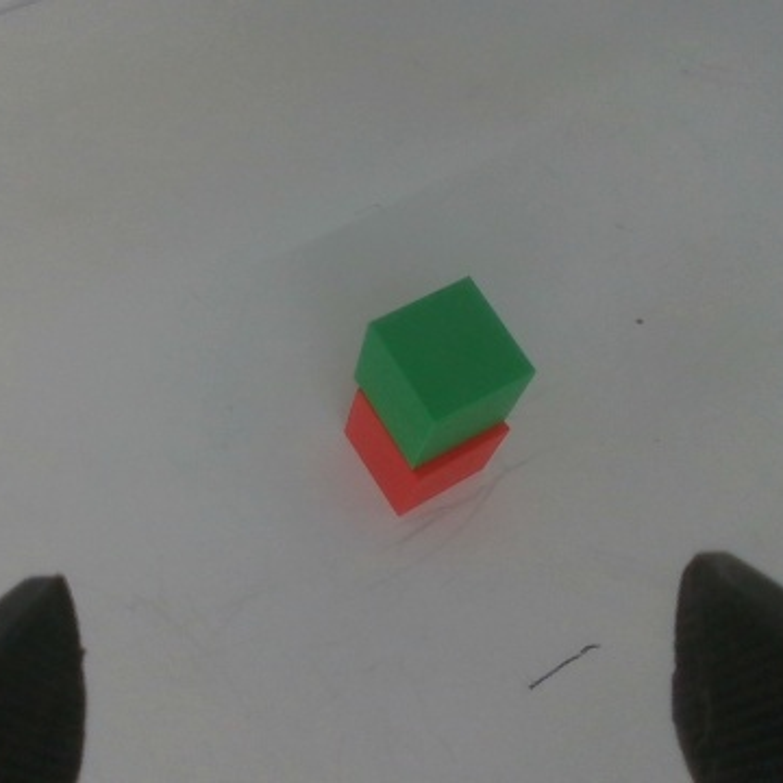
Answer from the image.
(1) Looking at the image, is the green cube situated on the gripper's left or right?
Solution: Right.
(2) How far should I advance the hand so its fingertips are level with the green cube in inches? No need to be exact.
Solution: 10 in.
